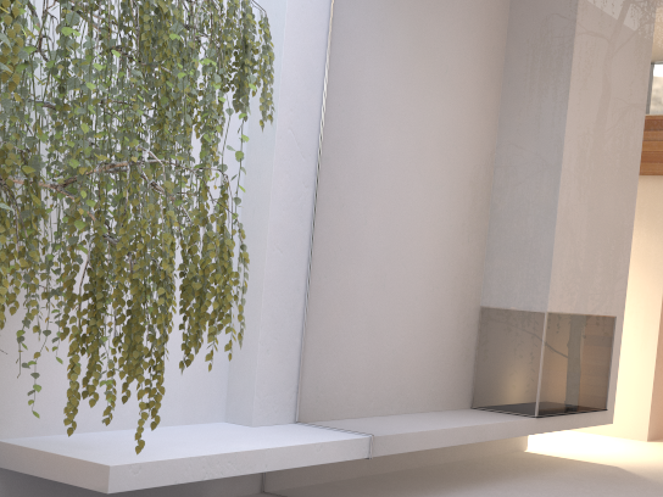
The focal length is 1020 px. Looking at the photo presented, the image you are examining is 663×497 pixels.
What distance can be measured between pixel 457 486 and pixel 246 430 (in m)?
1.04

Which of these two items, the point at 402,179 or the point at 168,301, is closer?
the point at 168,301

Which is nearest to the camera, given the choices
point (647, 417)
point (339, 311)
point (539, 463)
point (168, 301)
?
point (168, 301)

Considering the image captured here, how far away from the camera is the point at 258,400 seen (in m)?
5.09

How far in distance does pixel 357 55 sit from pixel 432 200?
867mm

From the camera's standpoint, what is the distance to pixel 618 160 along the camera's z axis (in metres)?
4.21

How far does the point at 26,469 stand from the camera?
4.19 meters

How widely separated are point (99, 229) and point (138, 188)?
156 millimetres

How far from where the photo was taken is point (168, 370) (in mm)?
4934

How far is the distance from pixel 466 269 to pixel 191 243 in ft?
6.32

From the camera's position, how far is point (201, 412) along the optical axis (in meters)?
5.08

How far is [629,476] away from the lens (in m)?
4.03

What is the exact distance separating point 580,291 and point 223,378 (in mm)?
1857

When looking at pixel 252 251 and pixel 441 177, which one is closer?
pixel 441 177

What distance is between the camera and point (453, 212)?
475cm

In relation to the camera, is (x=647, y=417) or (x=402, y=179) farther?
(x=402, y=179)

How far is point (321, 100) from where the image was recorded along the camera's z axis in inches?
210

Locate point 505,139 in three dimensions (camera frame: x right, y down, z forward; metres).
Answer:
(0.75, -0.49, 4.60)

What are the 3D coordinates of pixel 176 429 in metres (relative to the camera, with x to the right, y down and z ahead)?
(-0.69, 0.83, 4.86)

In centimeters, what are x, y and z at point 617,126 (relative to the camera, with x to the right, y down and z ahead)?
(117, -52, 423)

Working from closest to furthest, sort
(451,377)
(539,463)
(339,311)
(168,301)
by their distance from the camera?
(168,301), (539,463), (451,377), (339,311)

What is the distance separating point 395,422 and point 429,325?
49cm

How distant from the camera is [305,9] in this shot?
5.23 m
